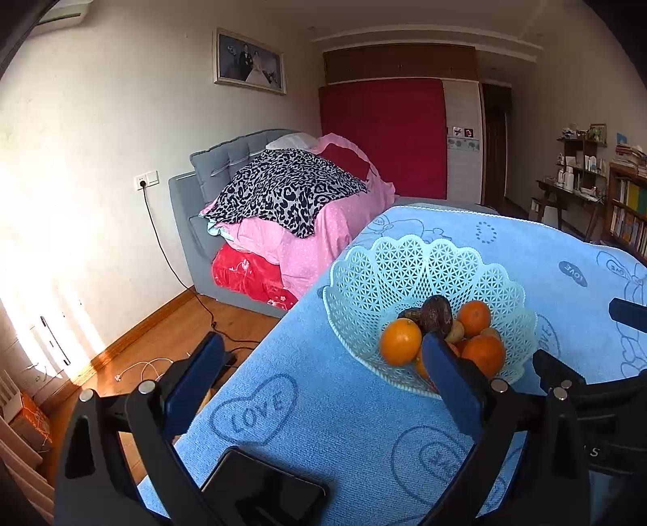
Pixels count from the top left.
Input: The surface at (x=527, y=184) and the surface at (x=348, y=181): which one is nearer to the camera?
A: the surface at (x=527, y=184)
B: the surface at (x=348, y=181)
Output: B
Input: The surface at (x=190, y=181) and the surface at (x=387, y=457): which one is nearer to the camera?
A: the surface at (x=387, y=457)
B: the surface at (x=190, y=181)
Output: A
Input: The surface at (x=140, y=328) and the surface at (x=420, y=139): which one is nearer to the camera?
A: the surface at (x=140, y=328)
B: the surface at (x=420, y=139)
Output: A
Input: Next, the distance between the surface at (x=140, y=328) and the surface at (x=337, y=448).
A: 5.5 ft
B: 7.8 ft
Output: A
